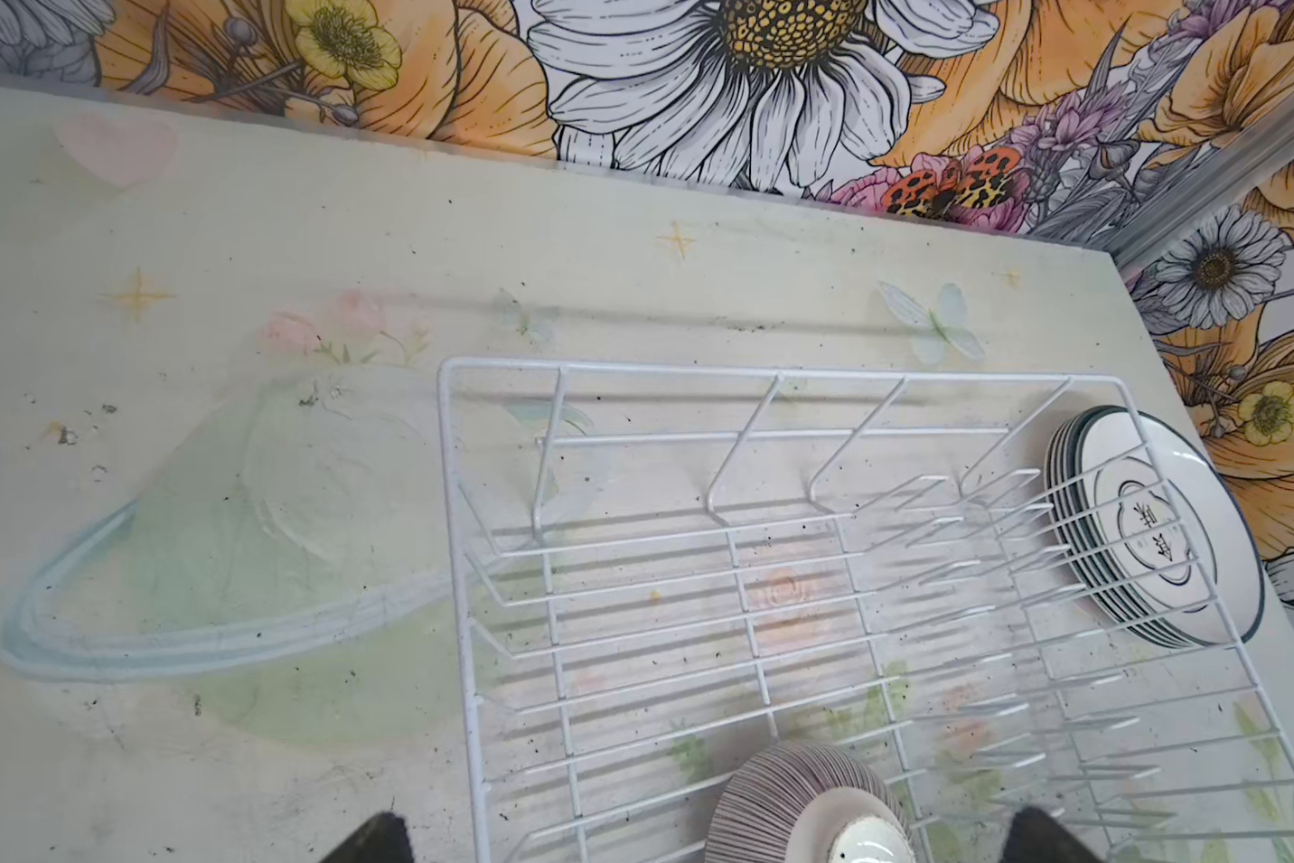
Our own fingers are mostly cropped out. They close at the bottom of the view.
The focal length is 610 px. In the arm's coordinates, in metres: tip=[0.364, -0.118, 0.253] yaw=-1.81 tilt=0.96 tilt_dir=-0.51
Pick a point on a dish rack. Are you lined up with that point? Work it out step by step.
Dish rack: at (754, 555)
Where the gripper would land, going straight down: (531, 829)
Error right in the image: about 0.126 m
Error up in the image: about 0.148 m
Image right, in the arm's axes = (cos(yaw), sin(yaw)) = (cos(-1.81), sin(-1.81)) = (-0.237, -0.972)
Image up, in the arm's axes = (-sin(yaw), cos(yaw)) = (0.972, -0.237)
Move = error right * image right + error up * image up = 0.126 * (-0.237, -0.972) + 0.148 * (0.972, -0.237) = (0.114, -0.158) m
Target = tip + move = (0.364, -0.118) + (0.114, -0.158) = (0.478, -0.276) m
Length of the move = sqrt(0.114^2 + (-0.158)^2) = 0.195 m
Lined up (within 0.02 m)? 0.195 >= 0.02, so no
